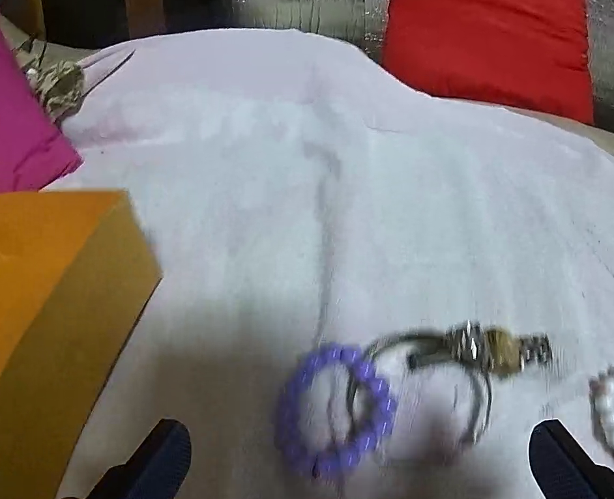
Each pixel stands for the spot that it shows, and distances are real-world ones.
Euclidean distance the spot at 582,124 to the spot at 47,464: 758 mm.
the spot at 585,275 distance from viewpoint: 217 mm.
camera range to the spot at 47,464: 133 mm.
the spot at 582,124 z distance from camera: 529 mm.
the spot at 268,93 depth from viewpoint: 448 mm.
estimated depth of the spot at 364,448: 146 mm.
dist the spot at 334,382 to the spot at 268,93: 372 mm.
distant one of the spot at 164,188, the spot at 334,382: The spot at 164,188.
